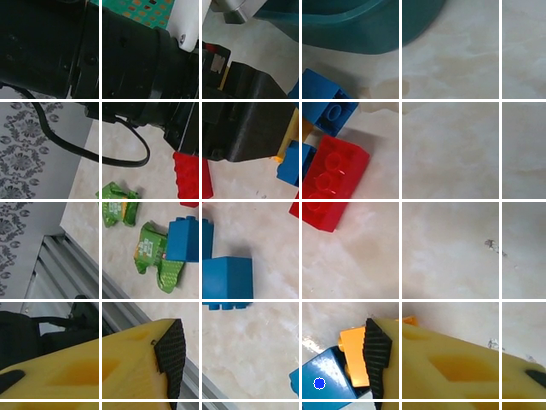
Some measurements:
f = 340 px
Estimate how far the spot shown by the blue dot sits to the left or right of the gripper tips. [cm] Relative to the jaws, the side-to-side position of the spot shown by the blue dot is 2.8 cm to the right.
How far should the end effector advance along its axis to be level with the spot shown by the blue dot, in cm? Looking down the gripper's axis, the fingertips are behind the spot shown by the blue dot by 7.0 cm.
